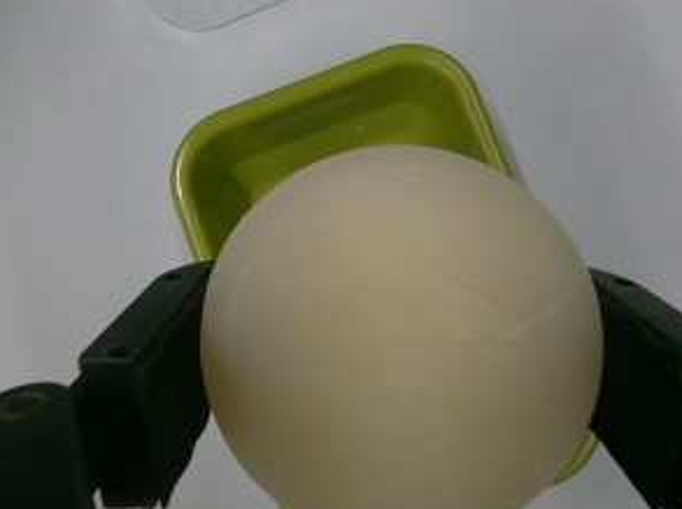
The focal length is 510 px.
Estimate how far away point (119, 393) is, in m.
0.064
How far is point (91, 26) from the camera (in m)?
0.193
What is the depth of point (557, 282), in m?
0.077
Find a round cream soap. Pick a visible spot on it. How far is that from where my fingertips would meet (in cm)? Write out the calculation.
Where the fingertips would meet: pixel (379, 284), depth ≈ 11.2 cm
Round cream soap: pixel (403, 349), depth ≈ 7.2 cm
Ahead = object depth - fingertip depth = 7.2 - 11.2 = -4.0 cm
Right of the fingertips ≈ 0.0 cm
Down from the fingertips ≈ 0.7 cm
Distance = √(ahead² + right² + down²) = √((-4.0)² + 0.0² + 0.7²) = 4.1 cm
